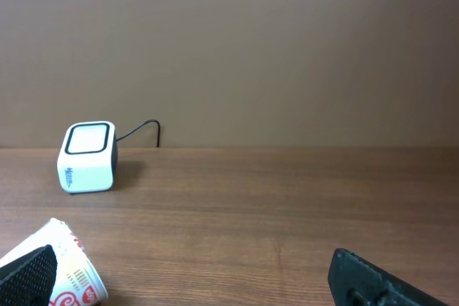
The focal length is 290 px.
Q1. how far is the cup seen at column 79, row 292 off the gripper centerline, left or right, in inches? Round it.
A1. For the cup seen at column 79, row 292: 4 inches to the left.

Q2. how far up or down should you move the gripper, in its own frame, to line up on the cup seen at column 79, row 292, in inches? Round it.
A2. For the arm to point straight at the cup seen at column 79, row 292, its up/down shift in the gripper frame is 5 inches down.

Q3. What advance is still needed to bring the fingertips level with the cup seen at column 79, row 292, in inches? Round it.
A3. Approx. 4 inches.

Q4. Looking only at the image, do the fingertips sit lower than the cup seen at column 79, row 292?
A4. No.

